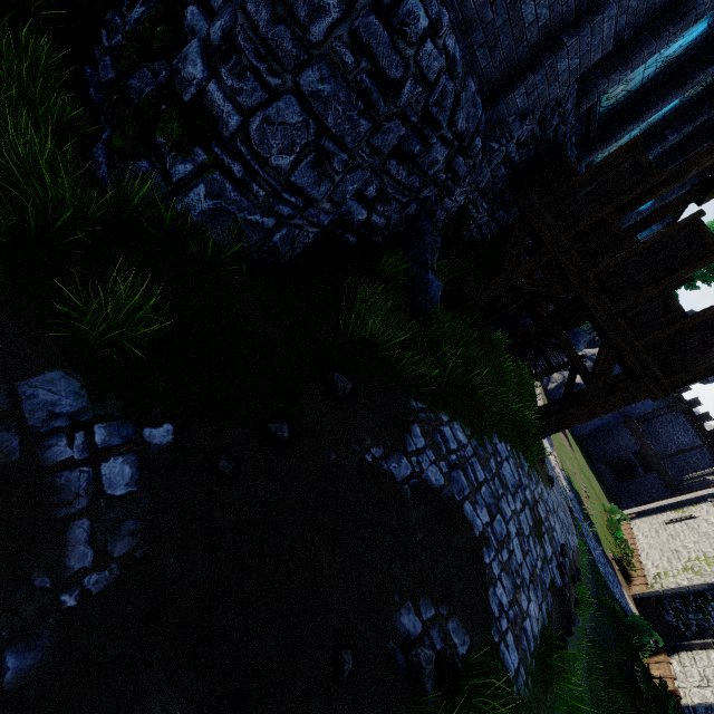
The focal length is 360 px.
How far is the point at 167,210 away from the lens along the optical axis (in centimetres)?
428

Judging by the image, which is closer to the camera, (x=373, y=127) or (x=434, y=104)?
(x=373, y=127)

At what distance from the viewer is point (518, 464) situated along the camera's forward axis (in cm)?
680

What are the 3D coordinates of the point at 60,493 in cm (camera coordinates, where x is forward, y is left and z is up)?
(264, 219, -101)

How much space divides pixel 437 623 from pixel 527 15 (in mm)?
8294

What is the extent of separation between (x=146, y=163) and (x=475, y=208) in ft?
25.8

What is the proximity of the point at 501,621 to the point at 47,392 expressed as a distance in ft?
17.9

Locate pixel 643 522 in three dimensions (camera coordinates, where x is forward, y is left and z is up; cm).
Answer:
(3164, -2536, -1468)

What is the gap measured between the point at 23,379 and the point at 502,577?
578 centimetres

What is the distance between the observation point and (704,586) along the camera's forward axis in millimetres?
21266

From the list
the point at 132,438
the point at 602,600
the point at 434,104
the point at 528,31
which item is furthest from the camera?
the point at 602,600

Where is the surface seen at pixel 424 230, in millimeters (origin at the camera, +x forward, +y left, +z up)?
(7391, -1397, 2621)

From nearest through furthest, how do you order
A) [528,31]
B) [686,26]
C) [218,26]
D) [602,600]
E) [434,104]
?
[218,26] → [434,104] → [528,31] → [686,26] → [602,600]

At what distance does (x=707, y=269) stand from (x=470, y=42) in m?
29.3

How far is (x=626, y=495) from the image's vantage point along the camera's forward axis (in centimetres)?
3981

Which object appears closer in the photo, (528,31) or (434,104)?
(434,104)

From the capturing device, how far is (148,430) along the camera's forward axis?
10.4 feet

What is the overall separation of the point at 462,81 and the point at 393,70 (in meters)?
2.00

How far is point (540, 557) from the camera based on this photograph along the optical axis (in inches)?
242

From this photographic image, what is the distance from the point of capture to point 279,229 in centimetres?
477

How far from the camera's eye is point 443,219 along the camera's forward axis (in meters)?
8.21

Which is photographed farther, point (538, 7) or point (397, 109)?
point (538, 7)

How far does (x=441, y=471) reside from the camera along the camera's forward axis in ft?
16.4
